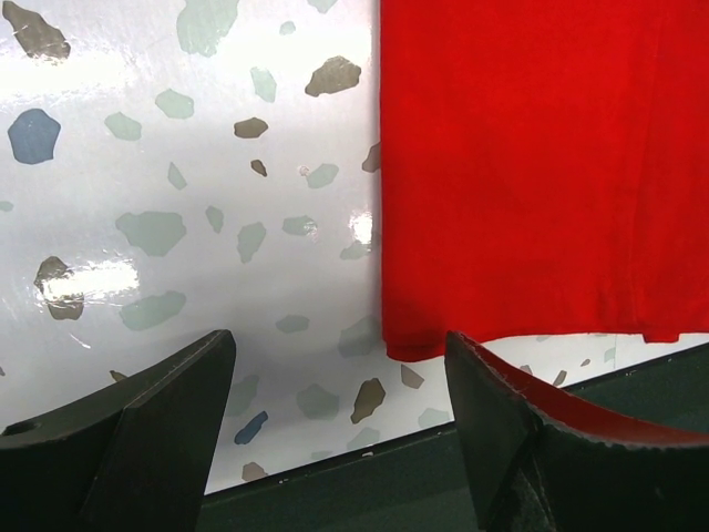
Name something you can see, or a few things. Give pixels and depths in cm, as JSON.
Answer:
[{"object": "red t-shirt", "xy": [533, 167], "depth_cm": 16.3}]

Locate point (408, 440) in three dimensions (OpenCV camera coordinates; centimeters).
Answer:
(2.0, 7.2, 18.2)

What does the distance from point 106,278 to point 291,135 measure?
74mm

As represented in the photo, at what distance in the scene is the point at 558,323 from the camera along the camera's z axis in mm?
181

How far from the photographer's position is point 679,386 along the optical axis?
216mm

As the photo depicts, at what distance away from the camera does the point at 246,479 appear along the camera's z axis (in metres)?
0.166

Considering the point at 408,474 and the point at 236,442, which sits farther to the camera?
the point at 408,474

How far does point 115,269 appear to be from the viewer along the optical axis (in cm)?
13.5

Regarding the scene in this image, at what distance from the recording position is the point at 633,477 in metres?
0.049

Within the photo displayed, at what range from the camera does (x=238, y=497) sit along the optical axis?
16.6 centimetres

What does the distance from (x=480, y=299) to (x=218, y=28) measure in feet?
0.425

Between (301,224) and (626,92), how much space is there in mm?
135

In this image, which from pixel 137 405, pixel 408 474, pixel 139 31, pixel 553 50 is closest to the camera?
pixel 137 405

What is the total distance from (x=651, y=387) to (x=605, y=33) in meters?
0.163

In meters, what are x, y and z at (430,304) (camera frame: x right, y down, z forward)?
(0.026, 0.013, 0.164)

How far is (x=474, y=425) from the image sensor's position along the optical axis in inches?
4.45

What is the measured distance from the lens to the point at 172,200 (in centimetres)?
13.5

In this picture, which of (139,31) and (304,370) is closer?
(139,31)
